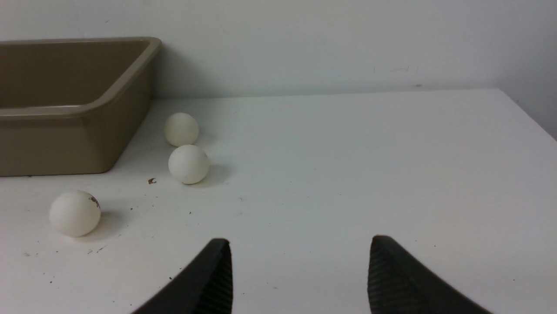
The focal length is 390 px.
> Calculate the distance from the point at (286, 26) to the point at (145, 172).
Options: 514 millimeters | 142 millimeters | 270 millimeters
270 millimeters
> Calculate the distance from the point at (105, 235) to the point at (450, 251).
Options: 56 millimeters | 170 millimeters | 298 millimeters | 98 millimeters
298 millimeters
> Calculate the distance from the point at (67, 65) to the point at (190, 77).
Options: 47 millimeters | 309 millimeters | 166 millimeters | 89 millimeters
166 millimeters
